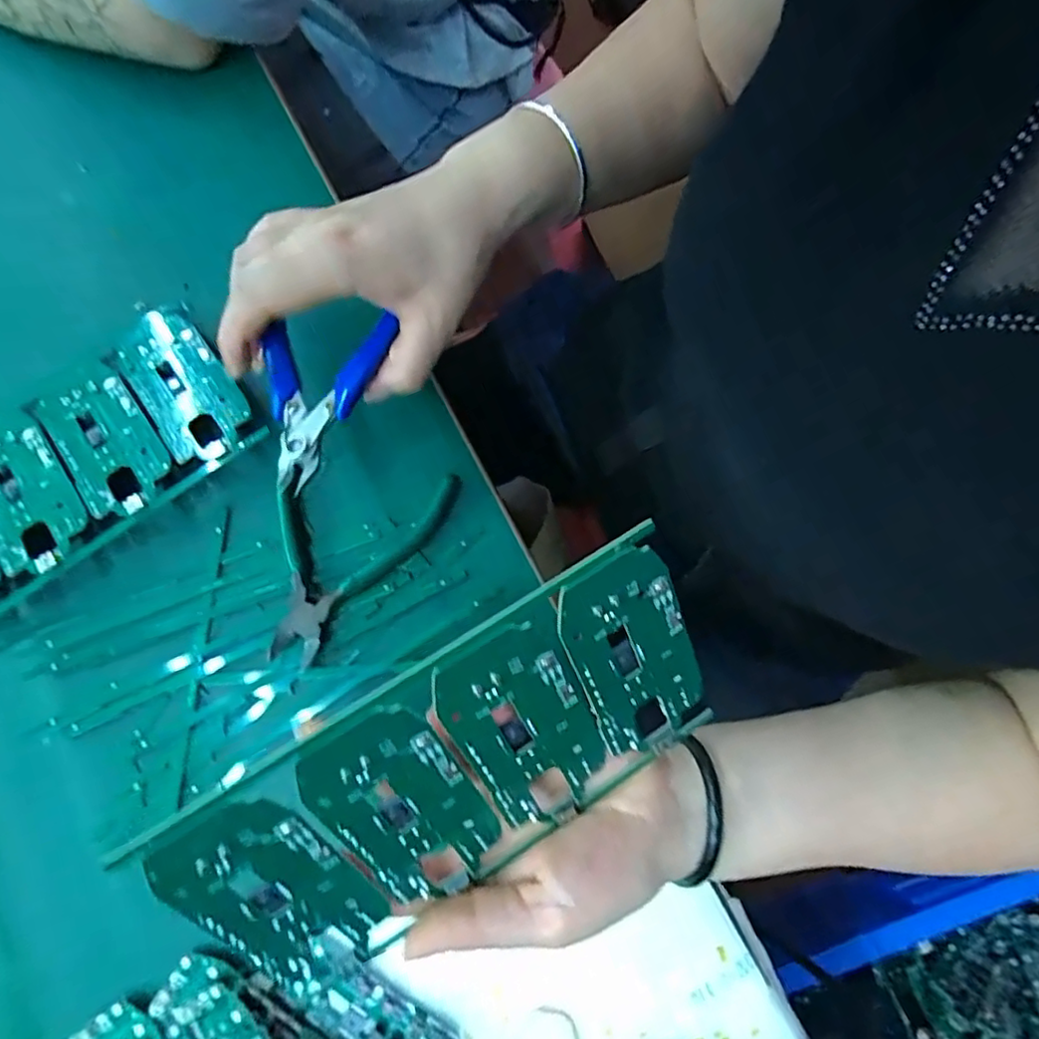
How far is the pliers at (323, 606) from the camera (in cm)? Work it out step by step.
Edge pixels: (448, 476), (289, 648)
Real span across the view ≈ 12.2 cm
Span in the image = √((448 − 289)² + (648 − 476)²) = 234 px
Focal length ≈ 620 px
Depth = focal length × real span ÷ span in the image = 620 × 12.2 ÷ 234 = 32.3 cm
